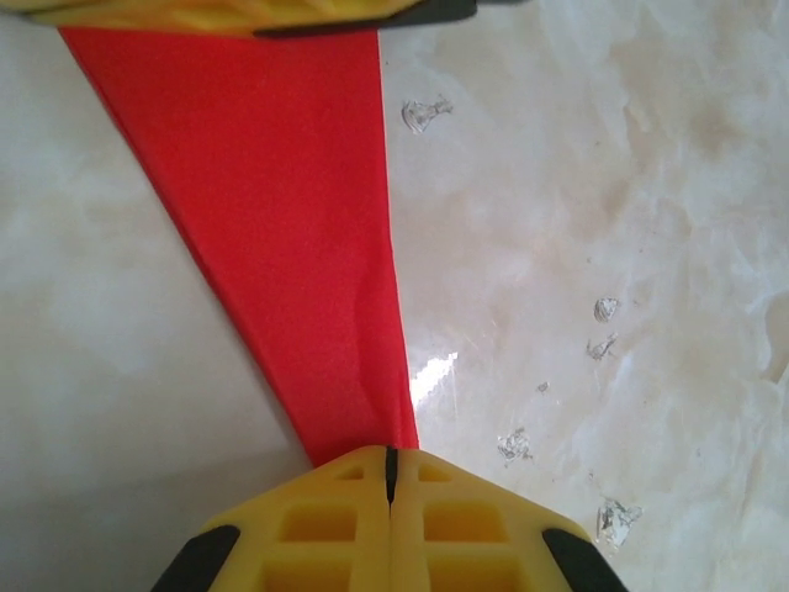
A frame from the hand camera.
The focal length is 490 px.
(1) Would the gripper still be short of the folded red paper at pixel column 284, row 222 after advancing 4.4 cm in the direction it points? Yes or no?
Solution: No.
(2) What's the left-right separation from the fingertips to the folded red paper at pixel column 284, row 222? Use cm.
Solution: 2.0 cm to the left.
(3) Up or down, and how much, to bring the fingers in line with the folded red paper at pixel column 284, row 222 in the wrist camera picture? Use cm.
Solution: 4.5 cm up.
